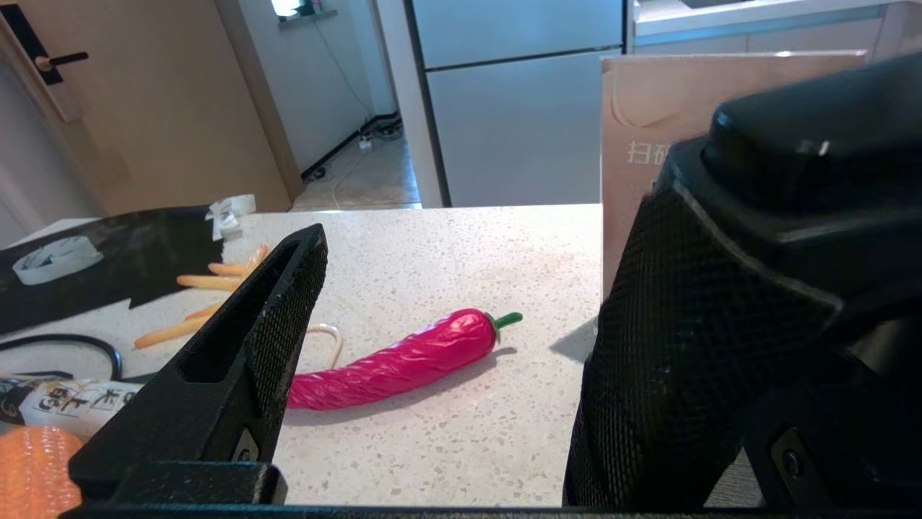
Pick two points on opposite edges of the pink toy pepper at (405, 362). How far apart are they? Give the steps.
Physical span: about 2.8 cm
Edge pixels: (397, 342), (415, 388)
Apparent span = sqrt((415 - 397)^2 + (388 - 342)^2) = 49 px
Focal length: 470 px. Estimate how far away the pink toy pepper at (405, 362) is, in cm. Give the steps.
Depth = focal length * physical span / apparent span = 470 * 2.8 / 49 = 26.9 cm
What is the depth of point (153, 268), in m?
0.47
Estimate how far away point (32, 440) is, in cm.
23.6
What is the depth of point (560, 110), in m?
1.54
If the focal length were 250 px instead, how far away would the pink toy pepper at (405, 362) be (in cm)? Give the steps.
Depth = focal length * physical span / apparent span = 250 * 2.8 / 49 = 14.3 cm
